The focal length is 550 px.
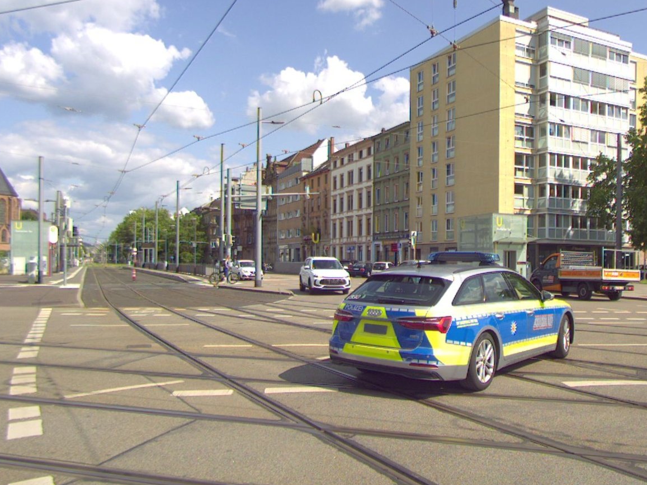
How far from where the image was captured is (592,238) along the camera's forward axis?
168ft

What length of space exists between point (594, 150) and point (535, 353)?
164 feet

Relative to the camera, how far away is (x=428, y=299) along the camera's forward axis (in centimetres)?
568

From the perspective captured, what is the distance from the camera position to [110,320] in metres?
13.6

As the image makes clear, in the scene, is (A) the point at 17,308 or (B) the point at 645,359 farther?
(A) the point at 17,308

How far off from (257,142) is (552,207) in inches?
1233

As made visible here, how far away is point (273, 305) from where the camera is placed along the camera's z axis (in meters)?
17.5

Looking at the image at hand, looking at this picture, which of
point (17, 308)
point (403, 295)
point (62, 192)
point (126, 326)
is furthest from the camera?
point (62, 192)

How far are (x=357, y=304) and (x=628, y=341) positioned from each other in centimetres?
639

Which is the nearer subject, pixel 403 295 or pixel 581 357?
pixel 403 295

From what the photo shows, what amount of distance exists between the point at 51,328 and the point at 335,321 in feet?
26.0

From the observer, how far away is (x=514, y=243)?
3287 centimetres

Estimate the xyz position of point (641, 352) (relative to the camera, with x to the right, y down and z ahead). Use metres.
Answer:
(5.23, 1.74, 8.53)

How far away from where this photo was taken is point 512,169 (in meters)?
49.7

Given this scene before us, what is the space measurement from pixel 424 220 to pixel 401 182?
22.9 feet

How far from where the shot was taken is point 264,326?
38.9 feet

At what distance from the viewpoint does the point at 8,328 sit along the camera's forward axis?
11.9 meters

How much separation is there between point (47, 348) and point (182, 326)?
323 centimetres

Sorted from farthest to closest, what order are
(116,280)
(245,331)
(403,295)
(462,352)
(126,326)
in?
1. (116,280)
2. (126,326)
3. (245,331)
4. (462,352)
5. (403,295)

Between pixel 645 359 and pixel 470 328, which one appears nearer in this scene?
pixel 470 328

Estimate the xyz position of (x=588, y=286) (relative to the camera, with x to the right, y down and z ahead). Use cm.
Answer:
(1074, 172, 2131)

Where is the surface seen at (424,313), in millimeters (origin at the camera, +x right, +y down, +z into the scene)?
(1039, 696, 5568)

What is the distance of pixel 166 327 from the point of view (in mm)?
11887
